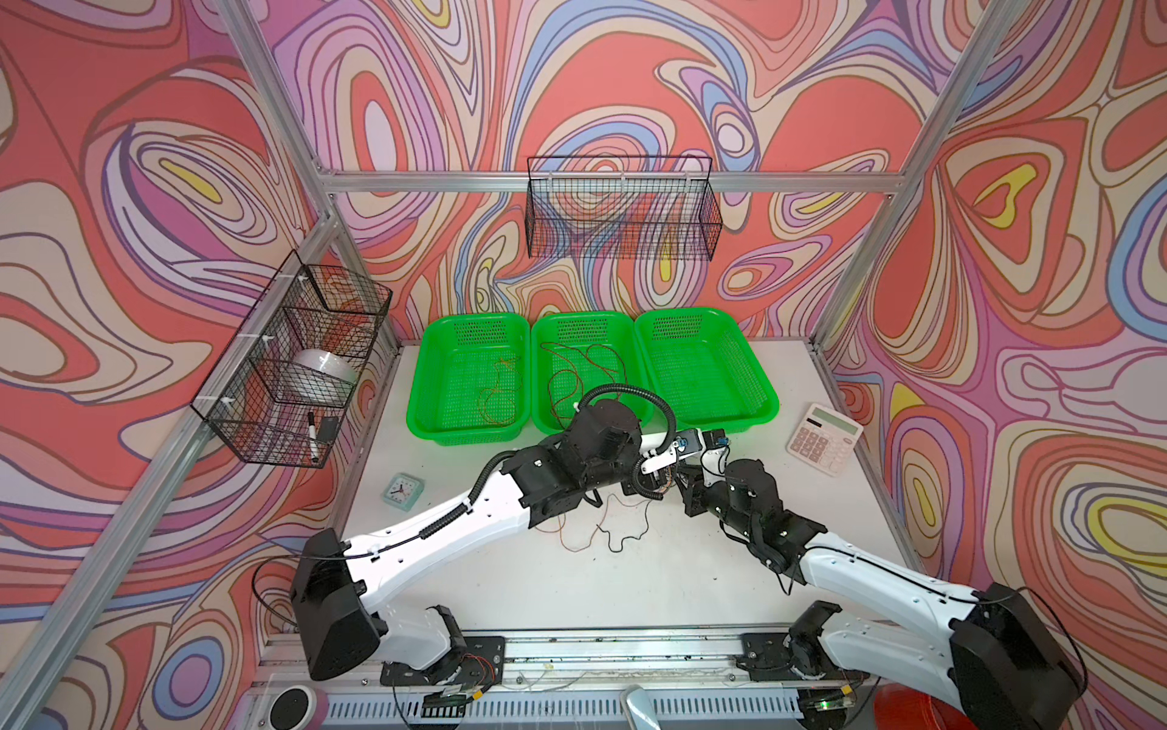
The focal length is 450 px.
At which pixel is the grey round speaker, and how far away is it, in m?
(294, 707), 0.658 m
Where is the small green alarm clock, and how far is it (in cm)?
(403, 491), 91.9 cm
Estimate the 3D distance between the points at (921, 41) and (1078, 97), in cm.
27.5
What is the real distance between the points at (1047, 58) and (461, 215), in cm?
103.1
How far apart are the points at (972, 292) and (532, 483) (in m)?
0.84
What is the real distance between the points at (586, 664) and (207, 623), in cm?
57.1
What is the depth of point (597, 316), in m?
1.18
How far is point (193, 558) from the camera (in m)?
0.63
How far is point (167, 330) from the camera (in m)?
0.59
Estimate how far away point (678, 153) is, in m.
0.92
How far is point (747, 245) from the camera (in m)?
1.06
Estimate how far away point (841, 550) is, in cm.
56.7
